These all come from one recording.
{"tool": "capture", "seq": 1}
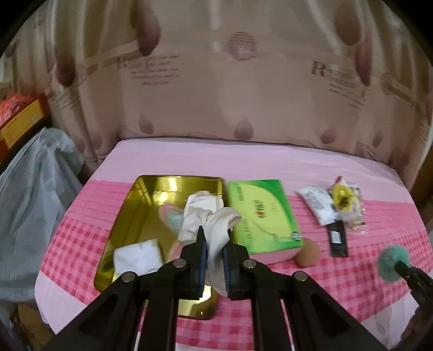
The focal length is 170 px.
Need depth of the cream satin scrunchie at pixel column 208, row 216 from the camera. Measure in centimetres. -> ~12.5 cm
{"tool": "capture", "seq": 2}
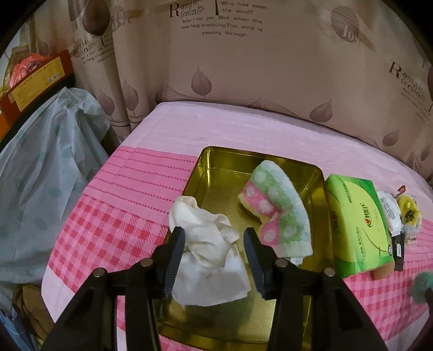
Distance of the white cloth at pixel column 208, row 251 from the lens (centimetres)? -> ~13.3 cm
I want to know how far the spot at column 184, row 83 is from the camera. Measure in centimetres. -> ~37.0 cm
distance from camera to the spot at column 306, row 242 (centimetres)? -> ~13.4 cm
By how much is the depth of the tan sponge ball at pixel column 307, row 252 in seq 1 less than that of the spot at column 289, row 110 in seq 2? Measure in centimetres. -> 13.3 cm
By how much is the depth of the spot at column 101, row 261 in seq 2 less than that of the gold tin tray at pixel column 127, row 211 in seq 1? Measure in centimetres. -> 9.5 cm
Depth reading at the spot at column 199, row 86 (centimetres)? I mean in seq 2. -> ~36.4 cm
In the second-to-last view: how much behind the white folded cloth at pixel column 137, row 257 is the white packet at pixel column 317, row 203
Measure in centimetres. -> ~7.0 cm
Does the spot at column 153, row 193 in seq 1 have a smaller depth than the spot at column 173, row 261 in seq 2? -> No
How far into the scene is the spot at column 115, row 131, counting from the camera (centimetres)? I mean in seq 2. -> ~46.8 cm
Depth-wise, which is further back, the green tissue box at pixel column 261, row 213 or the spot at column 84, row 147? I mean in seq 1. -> The spot at column 84, row 147
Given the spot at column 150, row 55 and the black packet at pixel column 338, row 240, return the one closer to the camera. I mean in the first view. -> The black packet at pixel column 338, row 240
